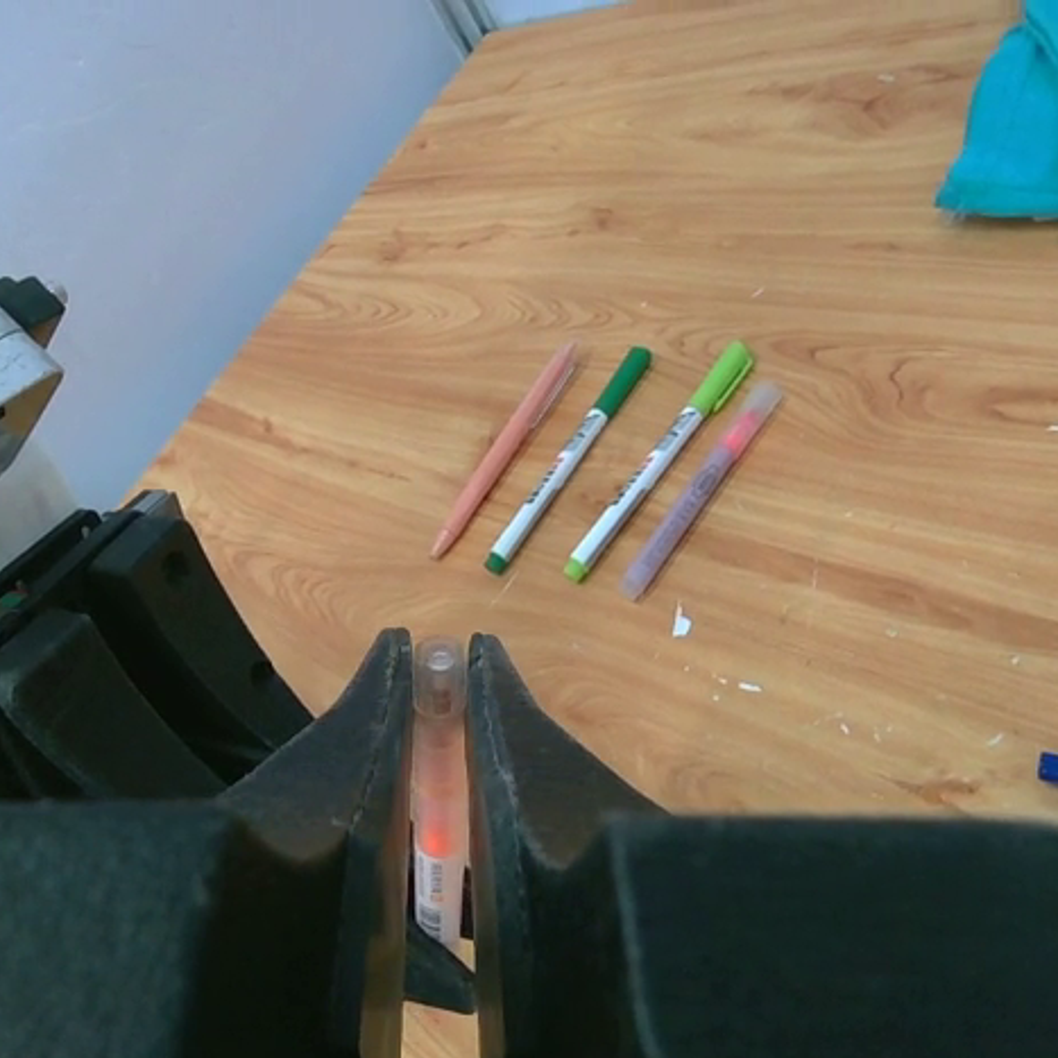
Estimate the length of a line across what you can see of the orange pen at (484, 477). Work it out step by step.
Actual size: about 14.2 cm
Edges: (431, 554), (577, 343)
Apparent size = sqrt((577 - 431)^2 + (554 - 343)^2) = 257 px
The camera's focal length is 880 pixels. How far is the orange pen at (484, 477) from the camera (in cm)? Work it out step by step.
Distance from the camera = focal length * actual size / apparent size = 880 * 14.2 / 257 = 48.6 cm
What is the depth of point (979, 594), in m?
0.311
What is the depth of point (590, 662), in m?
0.381
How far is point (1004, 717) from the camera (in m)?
0.285
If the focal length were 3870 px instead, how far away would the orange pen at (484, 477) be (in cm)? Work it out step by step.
Distance from the camera = focal length * actual size / apparent size = 3870 * 14.2 / 257 = 213.8 cm
